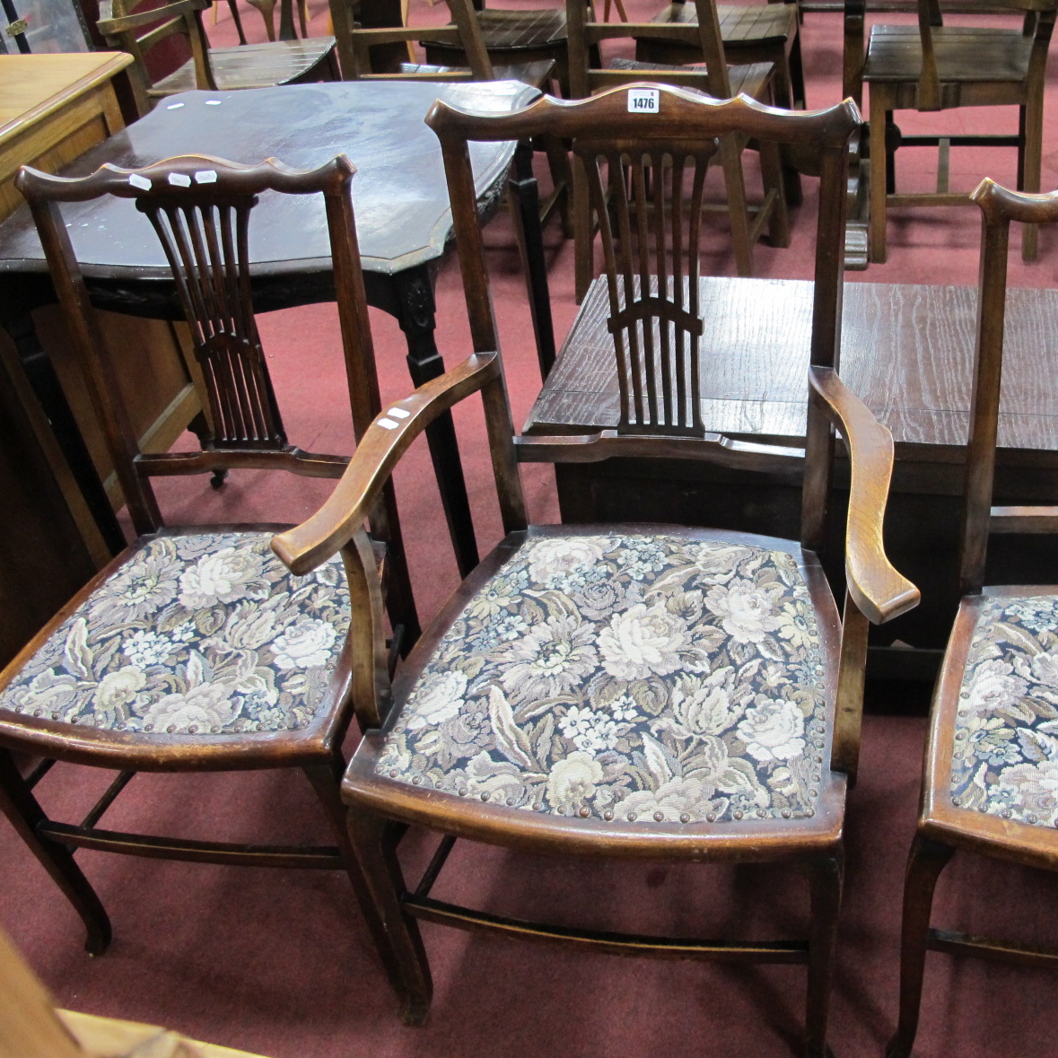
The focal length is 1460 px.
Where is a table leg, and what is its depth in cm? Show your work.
Location: (442, 426)
Edge pixels: (408, 268), (468, 570)
Apparent size = √((468 - 408)² + (570 - 268)²) = 308 px
Actual size ≈ 39.6 cm
Distance from the camera = focal length × actual size / apparent size = 1460 × 39.6 / 308 = 187.7 cm
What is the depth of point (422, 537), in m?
2.59
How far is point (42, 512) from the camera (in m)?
2.17
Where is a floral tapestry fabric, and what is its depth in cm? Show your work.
Location: (626, 686)
Edge pixels: (406, 703), (825, 669)
Apparent size = √((825 - 406)² + (703 - 669)²) = 420 px
Actual size ≈ 46.5 cm
Distance from the camera = focal length × actual size / apparent size = 1460 × 46.5 / 420 = 161.6 cm
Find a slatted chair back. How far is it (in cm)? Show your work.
Location: (660, 258)
Edge pixels: (591, 100), (807, 543)
Apparent size = √((807 - 591)² + (543 - 100)²) = 493 px
Actual size ≈ 58.3 cm
Distance from the camera = focal length × actual size / apparent size = 1460 × 58.3 / 493 = 172.7 cm
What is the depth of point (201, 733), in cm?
162.4
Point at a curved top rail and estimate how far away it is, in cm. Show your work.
Location: (658, 122)
Edge pixels: (425, 118), (861, 122)
Apparent size = √((861 - 425)² + (122 - 118)²) = 436 px
Actual size ≈ 48.2 cm
Distance from the camera = focal length × actual size / apparent size = 1460 × 48.2 / 436 = 161.4 cm
